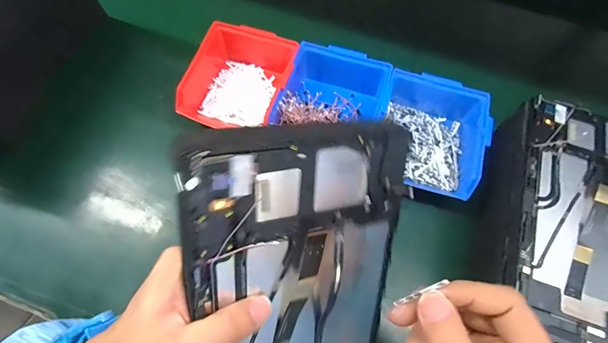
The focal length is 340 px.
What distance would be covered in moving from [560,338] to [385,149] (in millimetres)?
216

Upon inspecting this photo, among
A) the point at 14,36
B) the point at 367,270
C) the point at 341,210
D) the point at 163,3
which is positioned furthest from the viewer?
the point at 163,3

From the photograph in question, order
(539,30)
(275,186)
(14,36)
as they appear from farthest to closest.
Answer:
1. (539,30)
2. (14,36)
3. (275,186)

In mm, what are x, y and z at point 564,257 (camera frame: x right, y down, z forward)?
(228, 75, 301)

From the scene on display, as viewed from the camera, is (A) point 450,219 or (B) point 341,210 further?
(A) point 450,219

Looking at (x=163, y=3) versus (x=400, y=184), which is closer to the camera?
(x=400, y=184)

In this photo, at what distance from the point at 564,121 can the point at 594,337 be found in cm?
20.2

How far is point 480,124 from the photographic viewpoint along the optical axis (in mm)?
400

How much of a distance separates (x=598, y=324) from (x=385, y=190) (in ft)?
0.70

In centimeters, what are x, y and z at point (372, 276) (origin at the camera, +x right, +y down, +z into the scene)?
(5.4, 8.3, 27.2)

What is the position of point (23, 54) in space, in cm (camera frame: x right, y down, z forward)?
(-32.3, -13.4, 39.5)

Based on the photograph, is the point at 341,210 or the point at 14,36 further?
the point at 14,36

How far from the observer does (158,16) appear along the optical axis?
670mm

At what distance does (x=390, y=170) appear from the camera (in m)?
0.23

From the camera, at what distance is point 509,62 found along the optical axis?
42.84 inches

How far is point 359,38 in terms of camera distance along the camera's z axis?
1141 millimetres

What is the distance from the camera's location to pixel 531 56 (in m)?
1.08

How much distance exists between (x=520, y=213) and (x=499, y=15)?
918 millimetres

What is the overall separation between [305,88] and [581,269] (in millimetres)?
362

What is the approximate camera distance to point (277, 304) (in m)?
0.23

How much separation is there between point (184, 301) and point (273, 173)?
99 millimetres

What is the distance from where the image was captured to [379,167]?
0.750ft

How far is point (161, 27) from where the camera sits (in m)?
0.68
